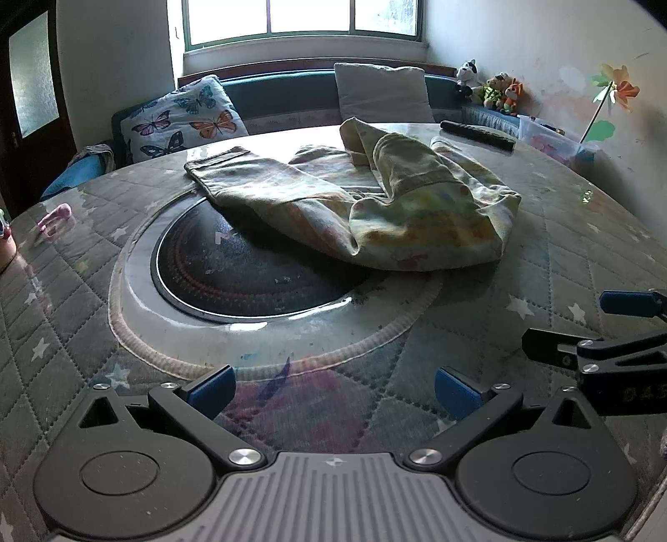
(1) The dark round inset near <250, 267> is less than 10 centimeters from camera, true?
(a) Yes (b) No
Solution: (b) No
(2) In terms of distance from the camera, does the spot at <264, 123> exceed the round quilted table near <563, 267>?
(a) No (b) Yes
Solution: (b) Yes
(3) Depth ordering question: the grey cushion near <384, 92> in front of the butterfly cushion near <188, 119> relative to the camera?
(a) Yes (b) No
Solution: (b) No
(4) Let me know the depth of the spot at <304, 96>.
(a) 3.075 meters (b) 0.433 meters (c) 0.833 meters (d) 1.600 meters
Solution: (d) 1.600 meters
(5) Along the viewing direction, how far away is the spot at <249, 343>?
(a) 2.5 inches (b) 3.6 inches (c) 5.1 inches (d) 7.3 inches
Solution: (d) 7.3 inches
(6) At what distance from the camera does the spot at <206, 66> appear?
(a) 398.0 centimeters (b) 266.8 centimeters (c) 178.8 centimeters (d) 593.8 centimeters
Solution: (c) 178.8 centimeters
